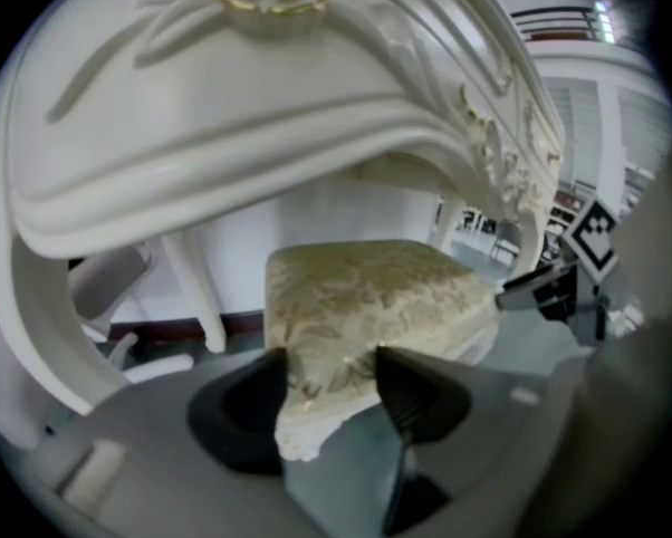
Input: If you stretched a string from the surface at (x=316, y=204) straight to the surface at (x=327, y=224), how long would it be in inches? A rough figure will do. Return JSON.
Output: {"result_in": 3}
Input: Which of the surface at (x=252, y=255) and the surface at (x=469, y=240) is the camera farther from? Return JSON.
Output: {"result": "surface at (x=469, y=240)"}
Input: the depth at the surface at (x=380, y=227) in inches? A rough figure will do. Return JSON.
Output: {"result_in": 23}
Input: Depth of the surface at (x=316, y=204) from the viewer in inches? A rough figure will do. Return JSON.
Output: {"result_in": 18}
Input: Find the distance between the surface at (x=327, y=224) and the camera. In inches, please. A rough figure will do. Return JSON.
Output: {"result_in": 20}
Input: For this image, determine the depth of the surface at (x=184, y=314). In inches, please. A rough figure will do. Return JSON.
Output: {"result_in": 18}
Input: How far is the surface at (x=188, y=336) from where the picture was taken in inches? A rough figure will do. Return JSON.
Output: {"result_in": 18}
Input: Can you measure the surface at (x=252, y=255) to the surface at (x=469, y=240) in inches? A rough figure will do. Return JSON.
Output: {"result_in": 214}
